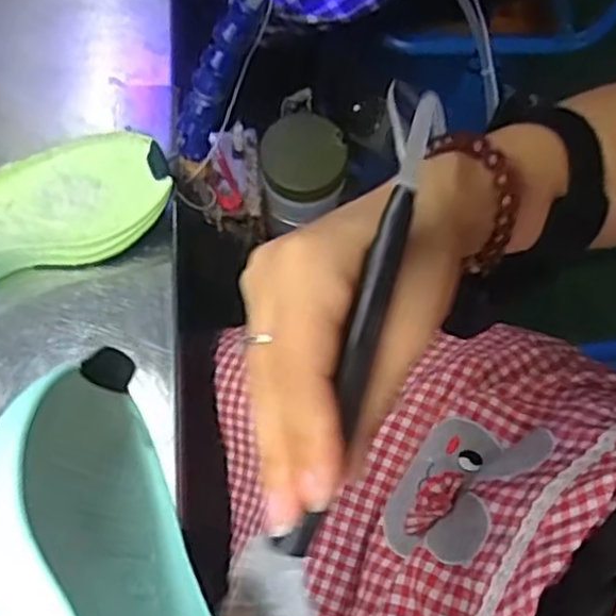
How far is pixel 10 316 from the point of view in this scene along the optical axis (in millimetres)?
550

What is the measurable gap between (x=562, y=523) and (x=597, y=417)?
0.092 metres

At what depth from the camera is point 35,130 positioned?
24.00 inches

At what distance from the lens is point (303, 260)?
0.731ft

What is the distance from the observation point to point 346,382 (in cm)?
22.9

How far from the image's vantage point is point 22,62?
2.126 ft

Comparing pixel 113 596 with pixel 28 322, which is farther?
pixel 28 322

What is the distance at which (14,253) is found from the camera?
20.95 inches

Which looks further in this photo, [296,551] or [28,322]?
[28,322]

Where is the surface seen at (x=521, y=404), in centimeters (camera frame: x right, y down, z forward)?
(14.2, 6.6, 47.1)

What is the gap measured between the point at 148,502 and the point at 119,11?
0.519 metres

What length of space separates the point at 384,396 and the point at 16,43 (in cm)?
55.1

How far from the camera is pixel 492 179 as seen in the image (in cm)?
28.0

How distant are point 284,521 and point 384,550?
0.819ft

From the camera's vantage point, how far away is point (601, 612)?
312 millimetres

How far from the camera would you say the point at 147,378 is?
0.535m

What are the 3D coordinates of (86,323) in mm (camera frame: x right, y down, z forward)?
(-160, 16, 544)

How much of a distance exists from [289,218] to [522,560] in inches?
16.30

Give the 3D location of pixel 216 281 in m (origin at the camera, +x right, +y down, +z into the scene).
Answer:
(-0.093, -0.022, 0.776)

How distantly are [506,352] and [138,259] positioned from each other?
11.12 inches
